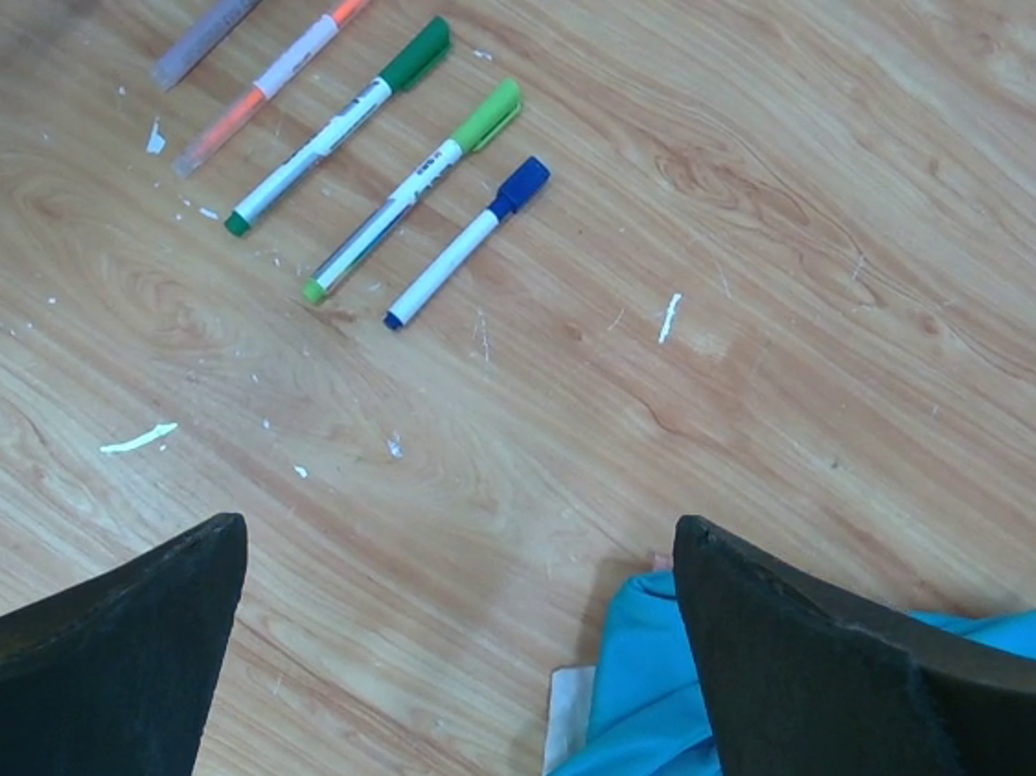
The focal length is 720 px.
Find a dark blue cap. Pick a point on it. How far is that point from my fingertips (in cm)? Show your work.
Where the fingertips would meet: pixel (433, 531), depth ≈ 14.9 cm
Dark blue cap: pixel (532, 173), depth ≈ 33.0 cm
Forward = object depth - fingertip depth = 33.0 - 14.9 = 18.1 cm
Right of the fingertips ≈ 3.8 cm
Down from the fingertips ≈ -14.1 cm
Straight-line distance = √(forward² + right² + down²) = √(18.1² + 3.8² + (-14.1)²) = 23.3 cm
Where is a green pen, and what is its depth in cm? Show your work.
Pixel: (499, 109)
Edge pixels: (308, 299), (519, 88)
Span in the image = √((519 - 308)² + (299 - 88)²) = 298 px
Actual span ≈ 14.1 cm
Distance = focal length × actual span / span in the image = 720 × 14.1 / 298 = 34.1 cm
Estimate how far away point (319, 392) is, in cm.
32.3
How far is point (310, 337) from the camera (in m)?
0.33
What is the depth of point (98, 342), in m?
0.32
